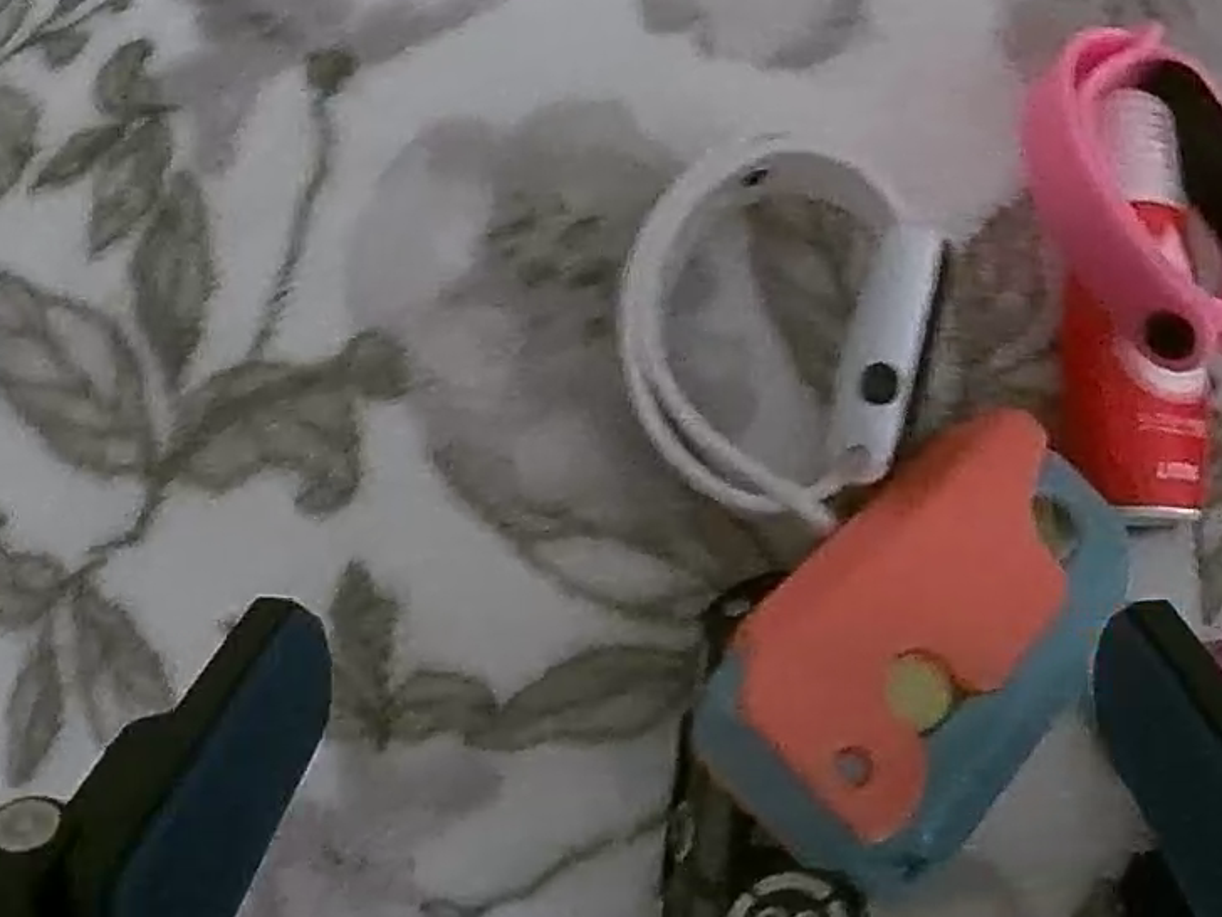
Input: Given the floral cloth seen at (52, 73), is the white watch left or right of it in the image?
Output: right
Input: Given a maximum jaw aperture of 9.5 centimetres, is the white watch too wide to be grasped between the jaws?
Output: nope
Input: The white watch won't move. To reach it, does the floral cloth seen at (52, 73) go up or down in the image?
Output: down
